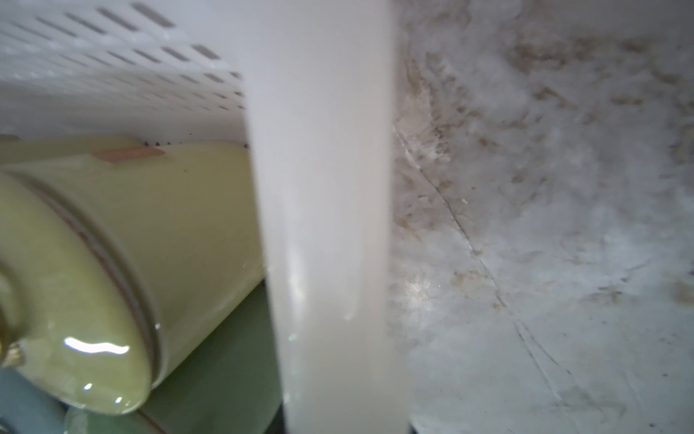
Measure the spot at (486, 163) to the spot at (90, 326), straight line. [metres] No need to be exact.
0.15 m.

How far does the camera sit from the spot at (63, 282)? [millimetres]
68 mm.

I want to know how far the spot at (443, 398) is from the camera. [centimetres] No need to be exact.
16 cm.

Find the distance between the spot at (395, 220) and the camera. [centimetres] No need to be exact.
13 cm.

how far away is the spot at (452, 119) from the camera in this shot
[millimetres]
109 mm.

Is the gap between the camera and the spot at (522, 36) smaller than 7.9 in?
Yes.

